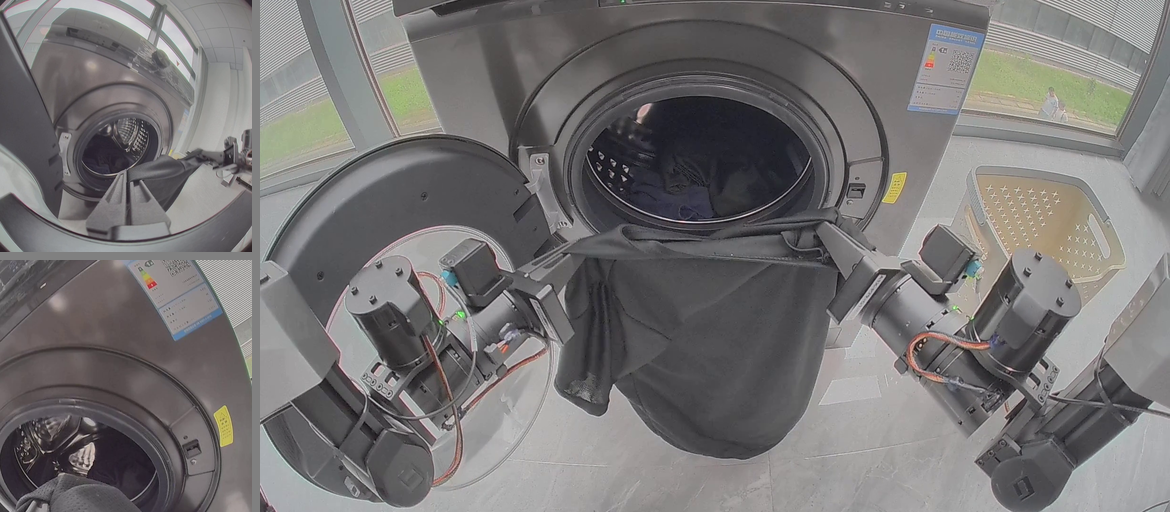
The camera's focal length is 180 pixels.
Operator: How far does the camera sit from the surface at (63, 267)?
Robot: Around 0.165 m.
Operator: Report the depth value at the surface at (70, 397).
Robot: About 0.215 m.
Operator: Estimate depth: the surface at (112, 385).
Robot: I'd estimate 0.213 m.
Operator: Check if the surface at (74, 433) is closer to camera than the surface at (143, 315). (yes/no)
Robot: No
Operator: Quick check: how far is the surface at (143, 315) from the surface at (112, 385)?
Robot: About 0.084 m apart.
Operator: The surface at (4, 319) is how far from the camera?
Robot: The camera is 0.172 m from the surface at (4, 319).
